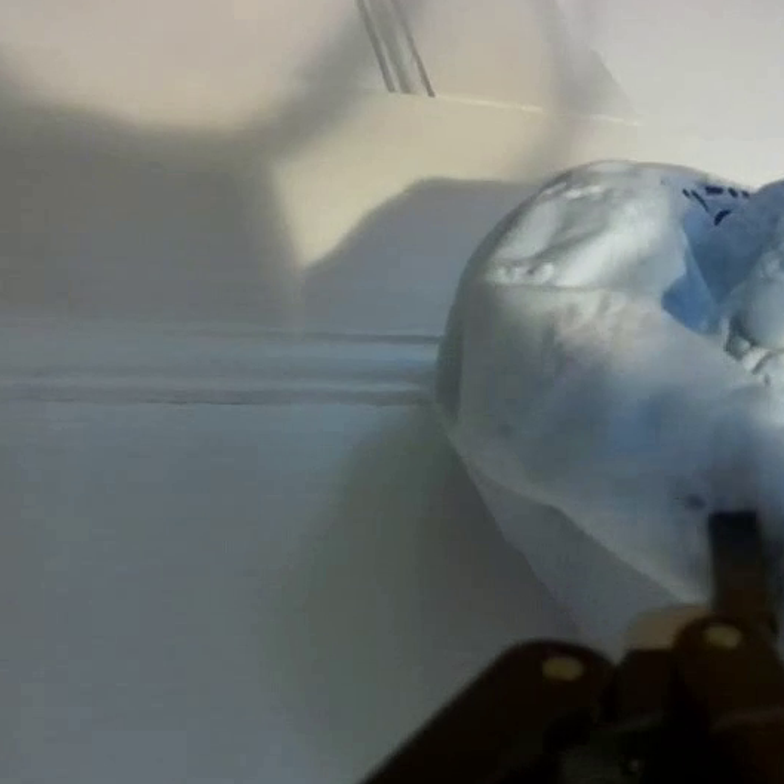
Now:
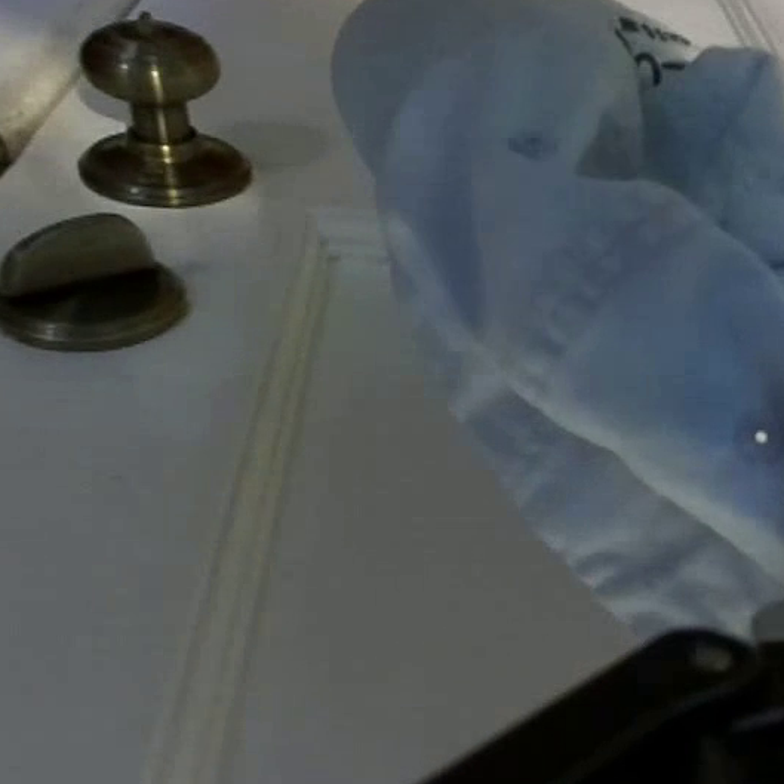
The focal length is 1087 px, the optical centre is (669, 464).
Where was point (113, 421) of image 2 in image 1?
out of view
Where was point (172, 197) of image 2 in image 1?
out of view
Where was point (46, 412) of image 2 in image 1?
out of view
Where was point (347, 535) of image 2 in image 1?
out of view
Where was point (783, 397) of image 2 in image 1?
moved
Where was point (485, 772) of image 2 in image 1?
on the gripper
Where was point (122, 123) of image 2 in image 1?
out of view
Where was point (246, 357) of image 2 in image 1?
out of view
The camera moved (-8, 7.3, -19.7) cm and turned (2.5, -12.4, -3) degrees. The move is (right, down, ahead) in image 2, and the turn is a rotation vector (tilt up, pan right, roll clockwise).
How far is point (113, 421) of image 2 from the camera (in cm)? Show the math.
Match in image 1: out of view, so can't triangulate
Depth: about 35.8 cm
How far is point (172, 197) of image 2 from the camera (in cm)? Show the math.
Match in image 1: out of view, so can't triangulate
Depth: about 46.6 cm
